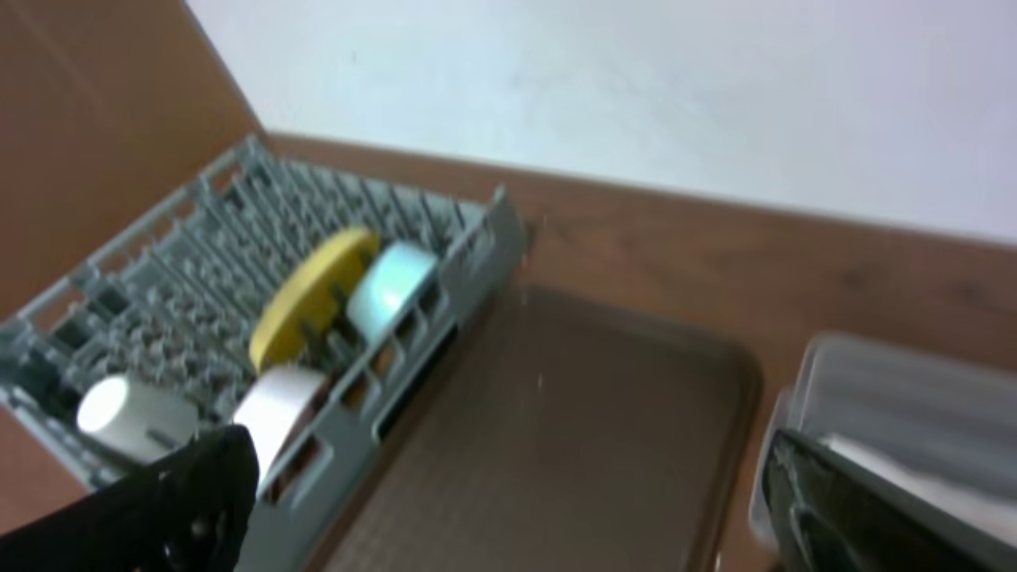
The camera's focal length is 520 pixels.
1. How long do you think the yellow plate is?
Looks like 0.160 m.
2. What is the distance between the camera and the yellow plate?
Roughly 0.469 m from the viewpoint.
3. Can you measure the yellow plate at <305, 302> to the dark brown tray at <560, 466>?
0.274 m or so.
